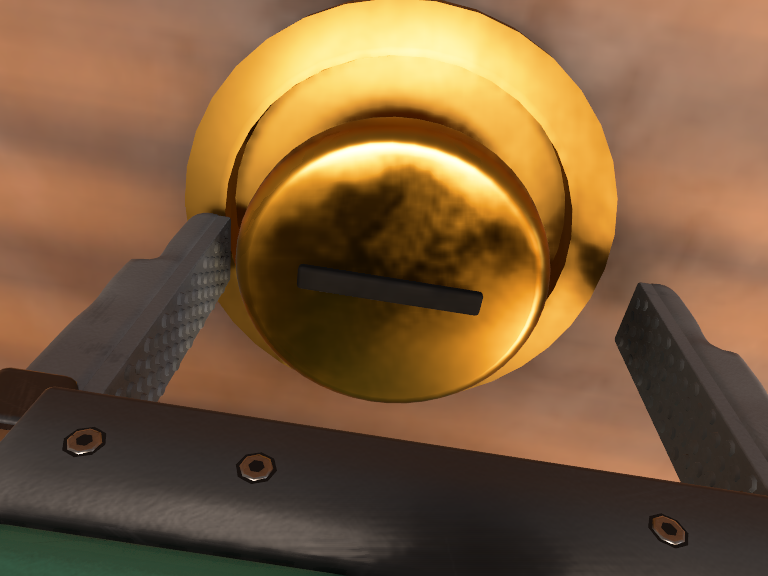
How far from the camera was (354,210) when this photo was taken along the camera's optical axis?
0.429 ft

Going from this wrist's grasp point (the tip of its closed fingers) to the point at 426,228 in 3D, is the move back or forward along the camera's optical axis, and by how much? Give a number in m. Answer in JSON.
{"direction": "back", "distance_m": 0.033}

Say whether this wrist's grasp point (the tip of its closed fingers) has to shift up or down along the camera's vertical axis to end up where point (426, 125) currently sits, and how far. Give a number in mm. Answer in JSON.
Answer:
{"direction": "up", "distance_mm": 33}

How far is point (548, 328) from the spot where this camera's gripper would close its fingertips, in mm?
42

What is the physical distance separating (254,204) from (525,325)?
7.0cm

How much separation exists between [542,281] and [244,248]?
0.229 ft

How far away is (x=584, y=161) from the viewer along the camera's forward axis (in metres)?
0.151

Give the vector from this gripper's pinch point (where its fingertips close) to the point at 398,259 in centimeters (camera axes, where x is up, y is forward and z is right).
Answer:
(0.4, -2.8, -0.9)

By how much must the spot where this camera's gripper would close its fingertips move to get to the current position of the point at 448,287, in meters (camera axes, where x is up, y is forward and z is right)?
(-0.002, -0.026, 0.003)

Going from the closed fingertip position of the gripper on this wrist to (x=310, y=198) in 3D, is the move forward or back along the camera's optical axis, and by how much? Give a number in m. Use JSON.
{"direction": "back", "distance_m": 0.034}

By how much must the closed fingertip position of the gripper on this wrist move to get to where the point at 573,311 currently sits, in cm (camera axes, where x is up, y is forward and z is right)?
(-0.9, 1.0, 4.3)

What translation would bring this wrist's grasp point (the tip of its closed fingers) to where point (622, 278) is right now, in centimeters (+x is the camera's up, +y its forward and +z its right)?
(0.1, 1.3, 5.9)

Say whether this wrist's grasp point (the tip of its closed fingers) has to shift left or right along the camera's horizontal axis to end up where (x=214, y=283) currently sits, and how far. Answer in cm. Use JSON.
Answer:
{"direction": "left", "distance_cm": 5.6}

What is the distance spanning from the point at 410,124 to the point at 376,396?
2.83 inches

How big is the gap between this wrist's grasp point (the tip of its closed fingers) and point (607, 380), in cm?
7.7

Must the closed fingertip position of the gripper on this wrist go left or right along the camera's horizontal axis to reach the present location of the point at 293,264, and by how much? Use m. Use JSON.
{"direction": "left", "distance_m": 0.034}

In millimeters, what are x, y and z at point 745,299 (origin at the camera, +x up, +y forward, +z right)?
(-3, 178, 109)

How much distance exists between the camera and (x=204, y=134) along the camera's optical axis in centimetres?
15.5

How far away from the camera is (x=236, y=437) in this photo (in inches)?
2.93

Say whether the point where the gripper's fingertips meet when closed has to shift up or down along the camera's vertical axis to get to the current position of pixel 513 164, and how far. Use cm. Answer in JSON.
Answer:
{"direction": "up", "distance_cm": 3.2}
